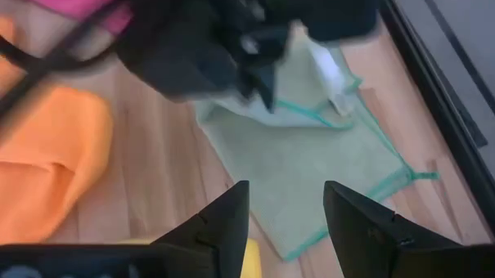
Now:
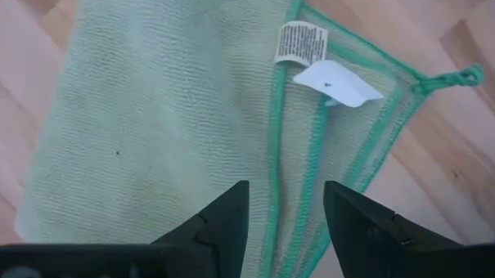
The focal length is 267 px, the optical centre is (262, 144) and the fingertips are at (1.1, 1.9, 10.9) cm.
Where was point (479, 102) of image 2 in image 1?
[435, 193]
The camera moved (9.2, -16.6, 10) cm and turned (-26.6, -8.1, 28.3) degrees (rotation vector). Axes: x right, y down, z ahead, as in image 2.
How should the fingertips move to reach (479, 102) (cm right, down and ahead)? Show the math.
Match in image 1: (435, 193)
Lens distortion: small
Corrected for the turn = (435, 193) rotated by (26.6, 8.1, -28.3) degrees = (486, -53)
Shift in y = -53 - 102 = -155 px
Pixels from centre = -53 - 144 = -197 px
Depth = (focal length · move down - pixels from centre · move ahead) / shift = (267 · (-16.6) - (-197) · 10) / (-155) = (-4432.2 - (-1970)) / (-155) = -2462.2 / (-155) = 15.9 cm
Right of the camera ≈ 13.1 cm
Down from the camera ≈ -2.6 cm
From the fingertips = (right, down, depth) - fingertips = (13.1, -2.6, 15.9) - (1.1, 1.9, 10.9) = (12.0, -4.5, 5.0) cm
Would the fingertips close on that exact spot? no
